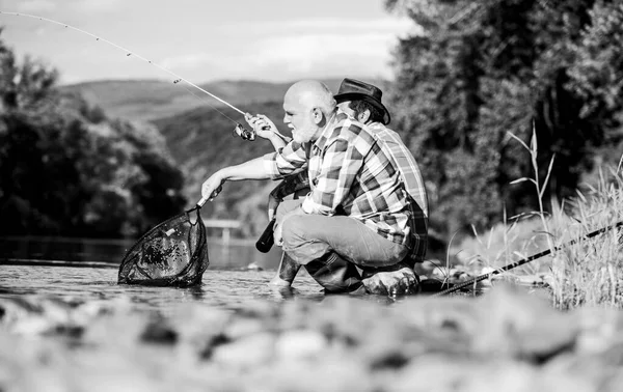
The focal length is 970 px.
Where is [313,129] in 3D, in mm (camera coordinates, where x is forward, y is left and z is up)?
(6402, -10, 444)

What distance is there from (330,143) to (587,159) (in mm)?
18264

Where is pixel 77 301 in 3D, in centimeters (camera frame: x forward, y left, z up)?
(485, 117, -53)

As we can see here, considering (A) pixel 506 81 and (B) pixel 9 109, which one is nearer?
(A) pixel 506 81

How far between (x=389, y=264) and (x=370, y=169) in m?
0.77

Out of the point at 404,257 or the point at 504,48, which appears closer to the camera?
the point at 404,257

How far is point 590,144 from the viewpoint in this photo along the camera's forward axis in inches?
922

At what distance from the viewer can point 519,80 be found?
22.2 m

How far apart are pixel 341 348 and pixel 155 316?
1.24m

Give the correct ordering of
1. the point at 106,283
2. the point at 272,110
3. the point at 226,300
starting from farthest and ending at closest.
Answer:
the point at 272,110 → the point at 106,283 → the point at 226,300

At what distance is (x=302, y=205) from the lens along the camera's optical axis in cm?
664

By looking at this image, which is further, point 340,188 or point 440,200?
point 440,200

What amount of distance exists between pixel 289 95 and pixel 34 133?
4042cm

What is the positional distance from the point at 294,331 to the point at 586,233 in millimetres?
3473

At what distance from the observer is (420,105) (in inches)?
1031

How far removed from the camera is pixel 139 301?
18.6 ft

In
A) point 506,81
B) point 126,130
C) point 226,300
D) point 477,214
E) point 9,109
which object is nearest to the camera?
point 226,300

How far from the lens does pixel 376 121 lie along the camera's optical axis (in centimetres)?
845

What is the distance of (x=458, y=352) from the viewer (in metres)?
3.36

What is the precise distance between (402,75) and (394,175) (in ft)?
70.9

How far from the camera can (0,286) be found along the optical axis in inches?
257

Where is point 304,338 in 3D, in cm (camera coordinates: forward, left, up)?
(354, 2, -52)

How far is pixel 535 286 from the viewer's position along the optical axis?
26.2ft
